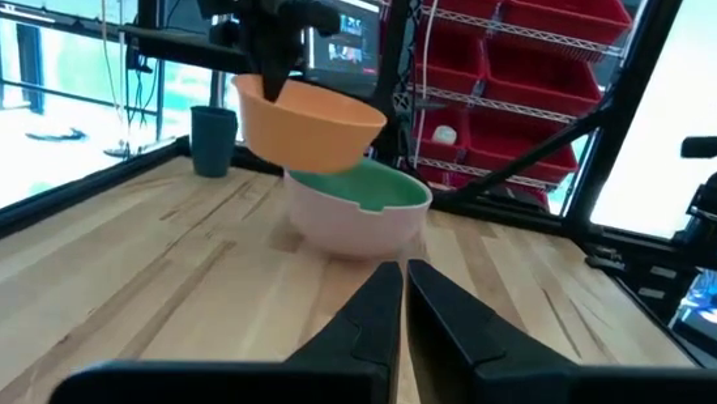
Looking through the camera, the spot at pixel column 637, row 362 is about 440 mm away.
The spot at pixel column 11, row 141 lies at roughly 3054 mm from the camera.
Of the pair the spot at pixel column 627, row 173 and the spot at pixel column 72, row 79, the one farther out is the spot at pixel column 72, row 79.
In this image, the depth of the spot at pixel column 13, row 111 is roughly 3454 mm.
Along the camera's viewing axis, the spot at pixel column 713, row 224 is 733 mm out.
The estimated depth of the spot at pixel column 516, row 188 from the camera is 916 mm.
